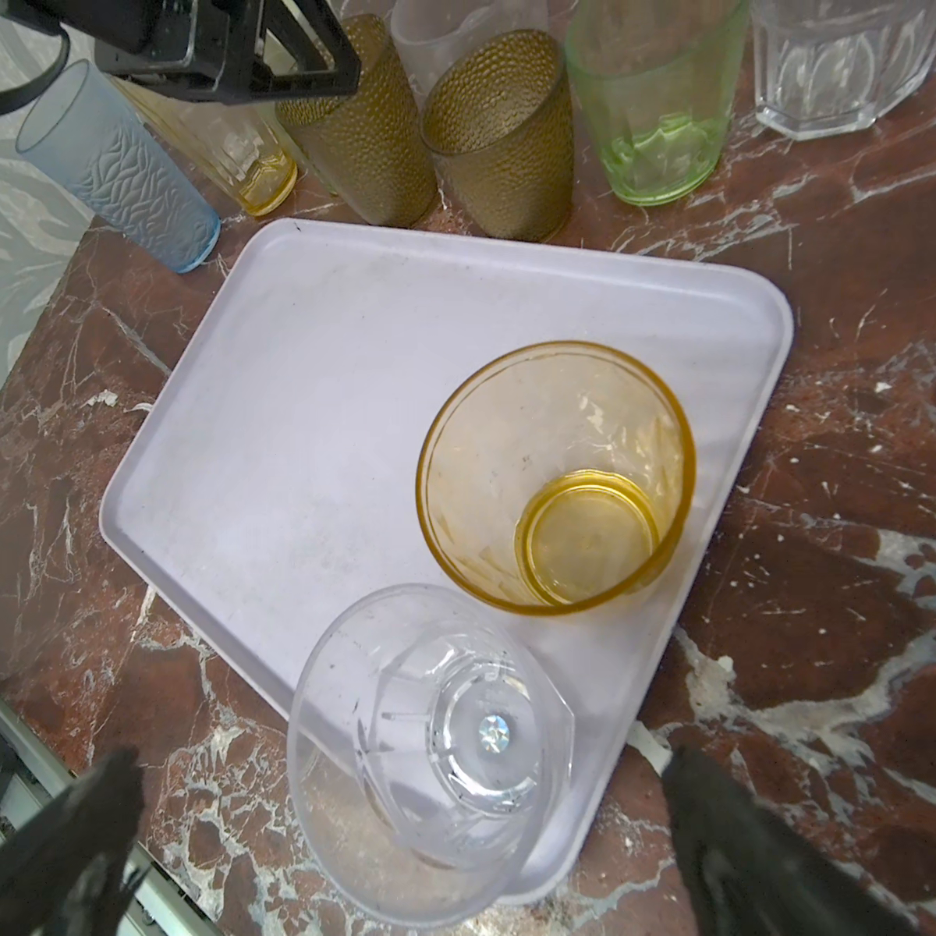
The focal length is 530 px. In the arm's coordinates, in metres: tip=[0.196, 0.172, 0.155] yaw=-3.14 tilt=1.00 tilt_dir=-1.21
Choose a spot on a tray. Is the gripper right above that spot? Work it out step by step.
Tray: pixel (257, 512)
Where the gripper would land: (574, 759)
Gap right in the image ≈ -0.182 m
Gap up in the image ≈ 0.129 m
Image right, in the arm's axes = (cos(yaw), sin(yaw)) = (cos(-3.14), sin(-3.14)) = (-1.000, -0.002)
Image up, in the arm's axes = (-sin(yaw), cos(yaw)) = (0.002, -1.000)
Move = gap right × image right + gap up × image up = -0.182 × (-1.000, -0.002) + 0.129 × (0.002, -1.000) = (0.182, -0.129) m
New position = tip + move = (0.196, 0.172) + (0.182, -0.129) = (0.378, 0.043) m
Length of the move = √(0.182² + (-0.129)²) = 0.223 m
Lined up (within 0.02 m)? 0.223 ≥ 0.02, so no
